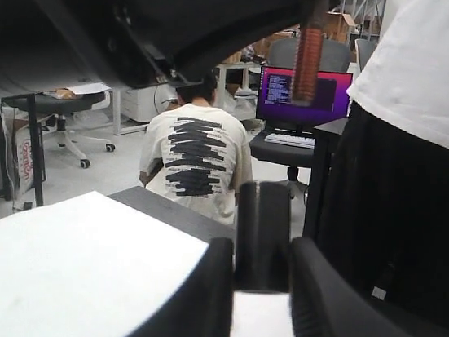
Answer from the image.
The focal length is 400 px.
depth from camera for the black sleeve
=> Close to 11.7 cm.
Any idea how wide the black sleeve is?
=> About 1.6 cm, judging by the image.
How long is the black sleeve in reality?
=> I'd say 3.2 cm.
